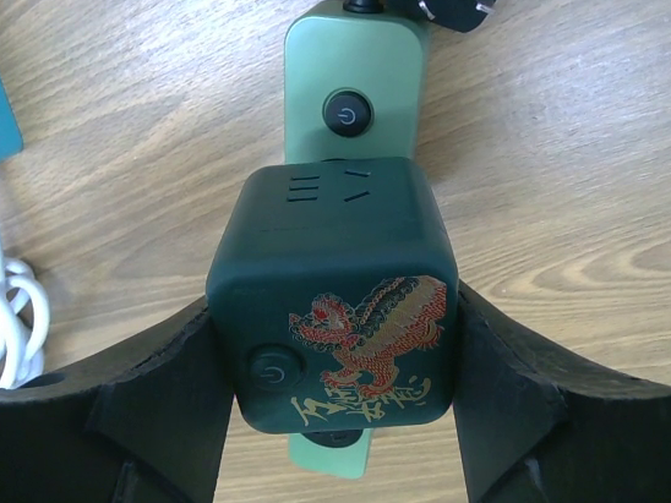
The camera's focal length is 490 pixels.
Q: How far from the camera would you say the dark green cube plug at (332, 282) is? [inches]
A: 4.1 inches
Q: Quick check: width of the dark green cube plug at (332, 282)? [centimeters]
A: 5.5 centimeters
